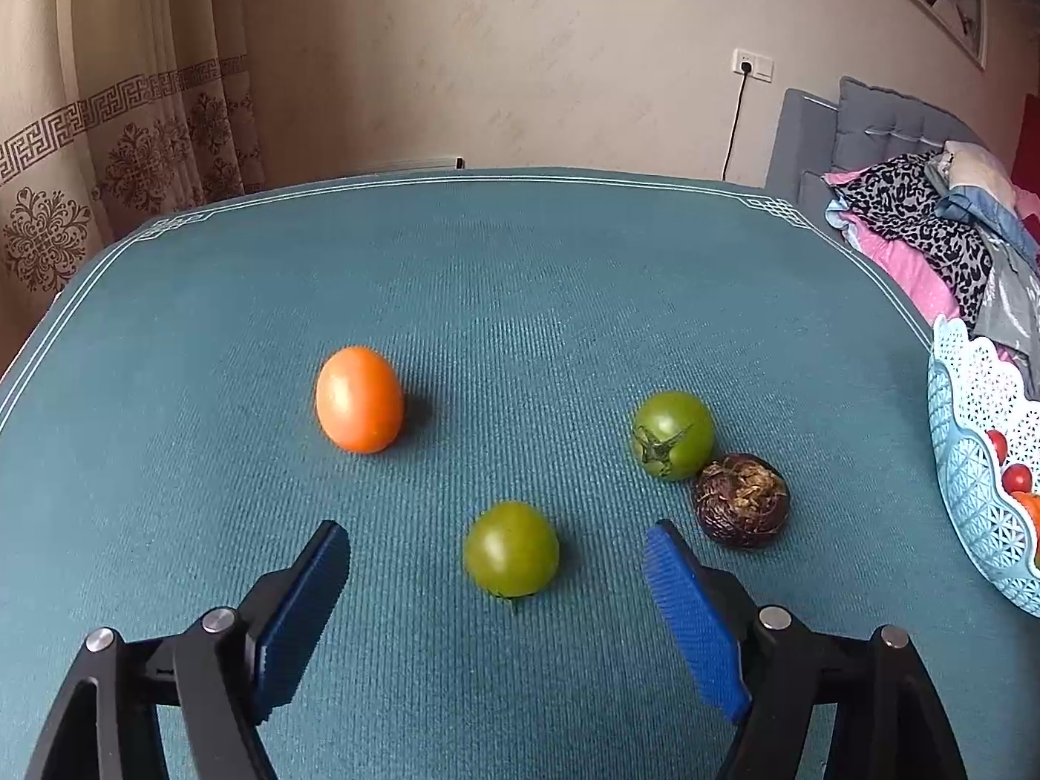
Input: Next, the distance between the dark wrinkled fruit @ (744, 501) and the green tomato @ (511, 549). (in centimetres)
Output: Around 8.5 cm.
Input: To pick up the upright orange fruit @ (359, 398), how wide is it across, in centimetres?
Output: Roughly 3.5 cm.
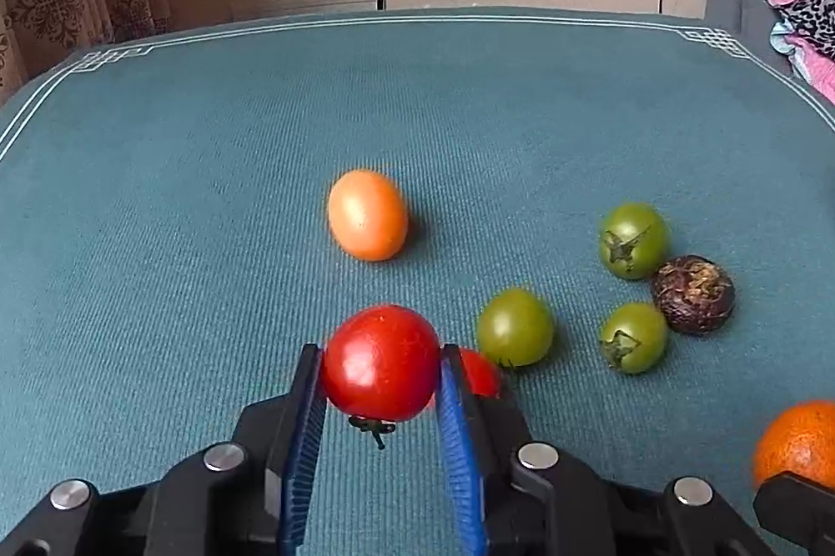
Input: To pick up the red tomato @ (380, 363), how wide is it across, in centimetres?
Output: Roughly 2.6 cm.
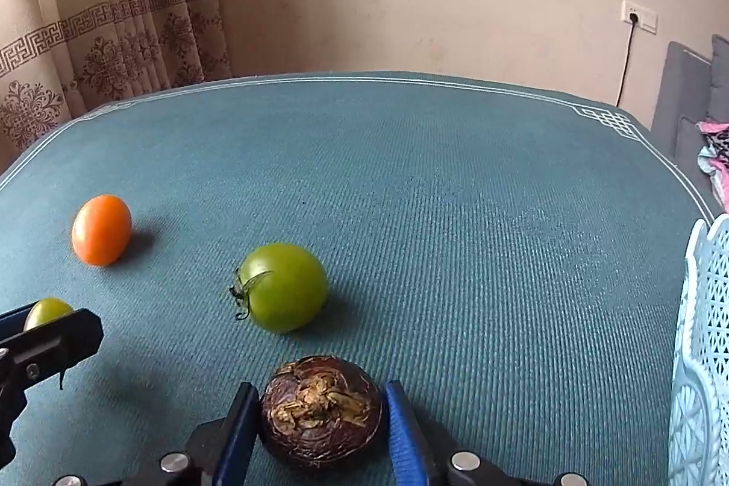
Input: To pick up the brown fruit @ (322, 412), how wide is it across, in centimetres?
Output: Roughly 3.6 cm.
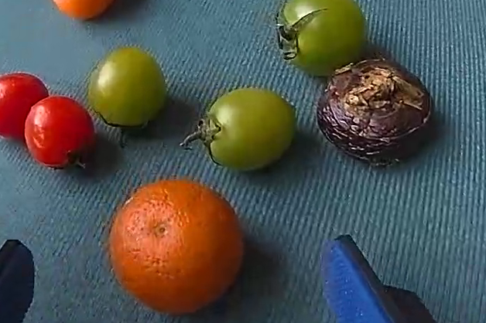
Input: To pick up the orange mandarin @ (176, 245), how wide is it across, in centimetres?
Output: Roughly 3.8 cm.
